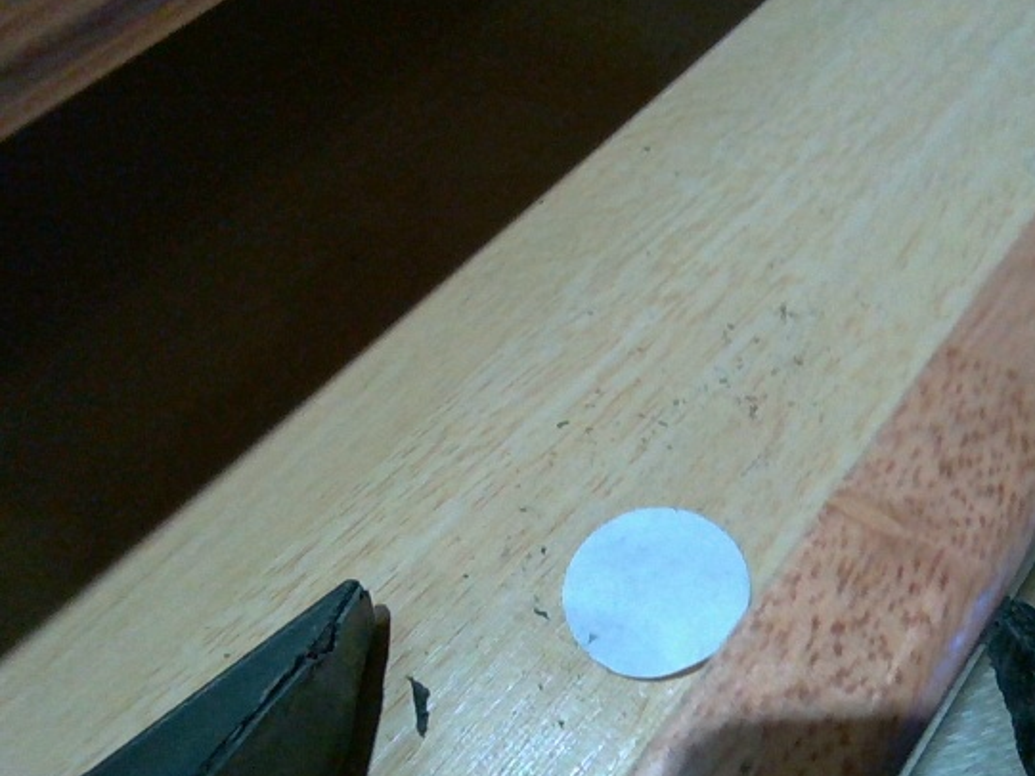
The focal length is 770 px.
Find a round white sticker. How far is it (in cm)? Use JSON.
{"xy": [655, 593], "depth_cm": 10.2}
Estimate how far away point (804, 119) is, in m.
0.149
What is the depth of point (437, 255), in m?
0.144
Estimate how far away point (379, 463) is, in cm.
12.1
